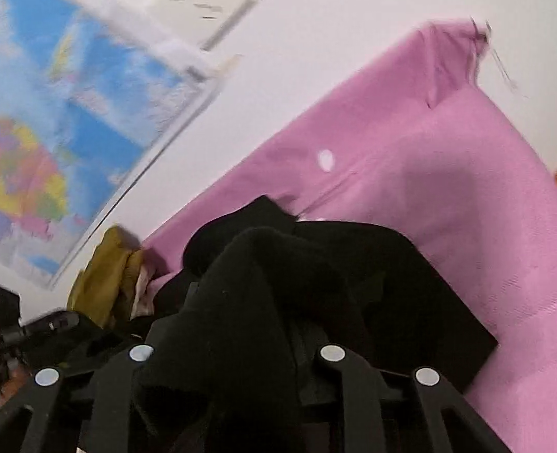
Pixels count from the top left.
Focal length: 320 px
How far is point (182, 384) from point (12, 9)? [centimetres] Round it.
45
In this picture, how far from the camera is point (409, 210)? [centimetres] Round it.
24
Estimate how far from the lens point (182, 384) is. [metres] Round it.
0.06
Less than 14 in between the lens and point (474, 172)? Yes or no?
yes
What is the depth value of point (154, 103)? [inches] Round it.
14
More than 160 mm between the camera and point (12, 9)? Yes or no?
yes
